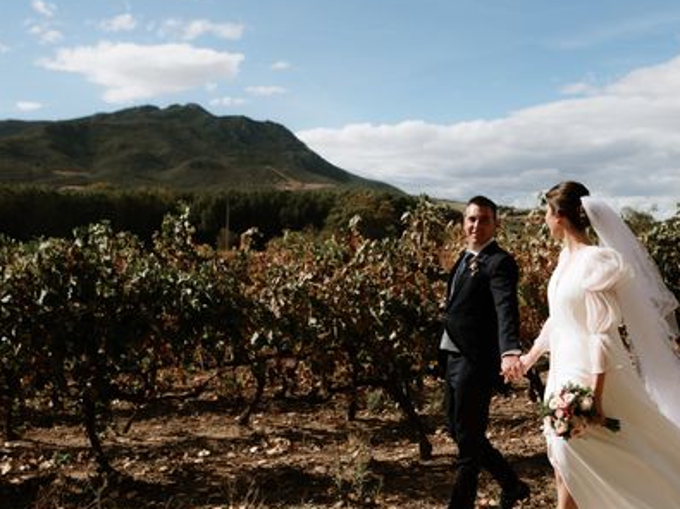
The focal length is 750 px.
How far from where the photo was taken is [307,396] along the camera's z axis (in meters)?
11.7

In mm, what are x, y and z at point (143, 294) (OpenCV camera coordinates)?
(-2182, 465, 8674)

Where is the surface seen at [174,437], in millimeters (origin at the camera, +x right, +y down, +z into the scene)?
(-2292, 2563, 10615)

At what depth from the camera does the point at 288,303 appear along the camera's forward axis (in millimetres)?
9281

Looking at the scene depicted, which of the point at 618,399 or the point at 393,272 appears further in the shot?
the point at 393,272

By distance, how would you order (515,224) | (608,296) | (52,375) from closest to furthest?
(608,296) → (52,375) → (515,224)

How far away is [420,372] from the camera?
9.03 m

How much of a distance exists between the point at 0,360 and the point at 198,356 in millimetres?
2264

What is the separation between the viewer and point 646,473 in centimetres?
445

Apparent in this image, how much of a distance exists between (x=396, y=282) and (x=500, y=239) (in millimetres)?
2933

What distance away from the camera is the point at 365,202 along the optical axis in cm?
5967

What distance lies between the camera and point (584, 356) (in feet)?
15.0

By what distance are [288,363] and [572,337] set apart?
7586 millimetres

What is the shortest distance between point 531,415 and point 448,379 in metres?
5.12

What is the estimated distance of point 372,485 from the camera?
768 cm

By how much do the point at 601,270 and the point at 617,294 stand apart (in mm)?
226

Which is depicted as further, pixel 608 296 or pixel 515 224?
pixel 515 224

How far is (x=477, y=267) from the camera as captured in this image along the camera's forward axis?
5626 millimetres

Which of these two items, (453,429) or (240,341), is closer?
(453,429)

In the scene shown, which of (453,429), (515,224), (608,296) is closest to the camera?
(608,296)

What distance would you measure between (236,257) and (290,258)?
902 mm

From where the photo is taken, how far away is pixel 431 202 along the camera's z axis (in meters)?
9.85

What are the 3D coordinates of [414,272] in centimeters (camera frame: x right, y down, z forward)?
(90, 22, 913)
